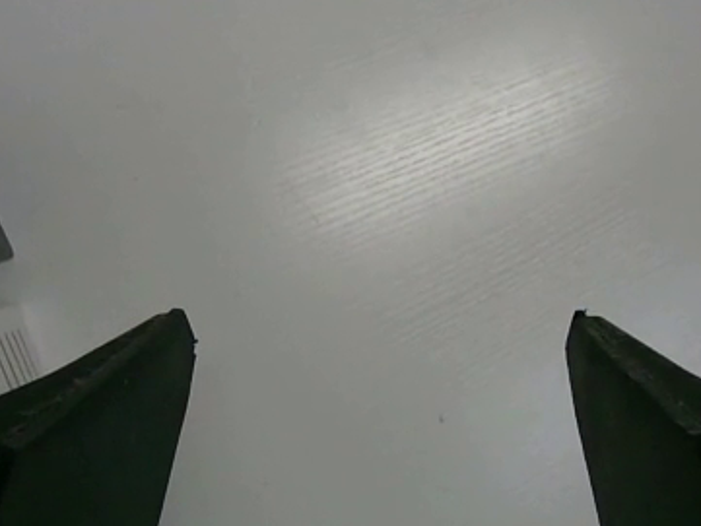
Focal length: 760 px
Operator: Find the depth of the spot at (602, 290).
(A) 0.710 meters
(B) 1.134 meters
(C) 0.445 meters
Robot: (C)
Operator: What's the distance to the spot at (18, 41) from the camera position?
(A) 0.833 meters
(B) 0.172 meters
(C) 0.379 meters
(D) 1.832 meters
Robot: (C)
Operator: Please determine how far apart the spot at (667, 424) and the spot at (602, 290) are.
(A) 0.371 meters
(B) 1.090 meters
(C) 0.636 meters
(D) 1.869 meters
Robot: (A)
